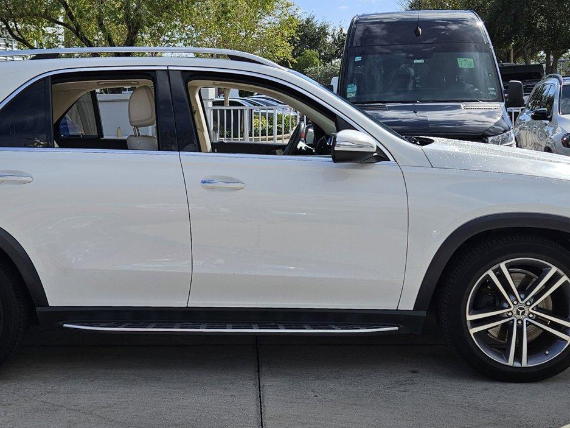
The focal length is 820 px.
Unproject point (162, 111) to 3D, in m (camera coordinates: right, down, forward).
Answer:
(-0.67, -0.56, 4.43)

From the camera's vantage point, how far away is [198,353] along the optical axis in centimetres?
503

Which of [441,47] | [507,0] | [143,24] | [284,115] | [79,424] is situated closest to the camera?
[79,424]

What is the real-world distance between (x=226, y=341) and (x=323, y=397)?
619 millimetres

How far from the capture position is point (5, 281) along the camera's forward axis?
4.26 meters

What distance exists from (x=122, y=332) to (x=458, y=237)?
1842 mm

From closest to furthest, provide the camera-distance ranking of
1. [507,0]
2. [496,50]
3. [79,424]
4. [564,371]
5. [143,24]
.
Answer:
1. [79,424]
2. [564,371]
3. [143,24]
4. [507,0]
5. [496,50]

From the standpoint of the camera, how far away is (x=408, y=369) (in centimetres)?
476

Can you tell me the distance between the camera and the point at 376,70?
31.5 feet

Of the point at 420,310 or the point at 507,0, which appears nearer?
the point at 420,310

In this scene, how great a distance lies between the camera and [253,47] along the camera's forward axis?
129 feet

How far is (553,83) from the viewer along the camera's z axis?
12224 millimetres

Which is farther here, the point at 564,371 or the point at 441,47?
the point at 441,47

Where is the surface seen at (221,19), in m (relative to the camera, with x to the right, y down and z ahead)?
(-1.87, -5.67, 23.72)

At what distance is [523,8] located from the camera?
39.2 meters

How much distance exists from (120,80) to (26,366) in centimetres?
177

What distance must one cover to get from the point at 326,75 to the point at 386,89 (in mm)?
46171

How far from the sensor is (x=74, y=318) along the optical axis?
14.1 ft

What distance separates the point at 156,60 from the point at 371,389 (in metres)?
2.15

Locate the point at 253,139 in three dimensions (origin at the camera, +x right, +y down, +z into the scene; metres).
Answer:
(-0.25, -0.59, 6.45)

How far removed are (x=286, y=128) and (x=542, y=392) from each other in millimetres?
5527

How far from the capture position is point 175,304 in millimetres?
4321
